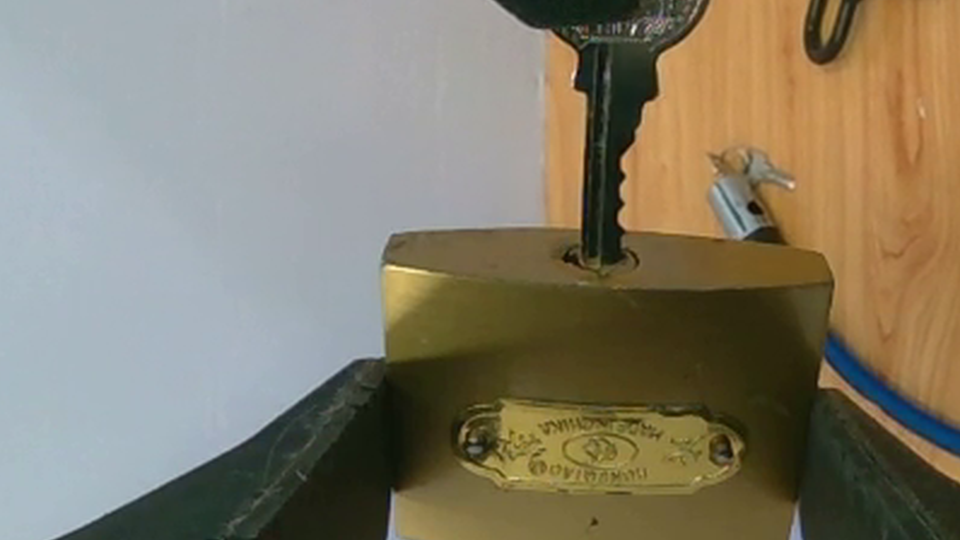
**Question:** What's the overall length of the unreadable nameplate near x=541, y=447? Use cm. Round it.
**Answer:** around 4 cm

